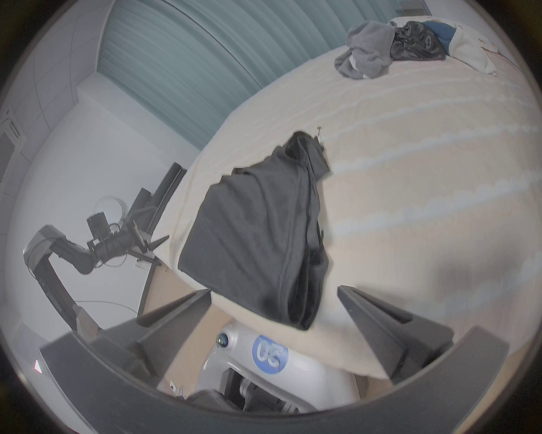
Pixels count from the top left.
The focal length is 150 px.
closest to cam between point column 354, row 256 and point column 315, row 84? Answer: Point column 354, row 256, it seems.
Tell me whether point column 266, row 254 is closer to the camera than point column 337, row 144. Answer: Yes
How far from point column 315, row 84 is point column 266, row 254? Answer: 0.509 metres or so.
Is point column 360, row 182 in excess of 0.3 metres from the lens? Answer: No
How far does point column 154, row 135 lie from the point of view of this shot? Answer: It's about 1.720 metres away.
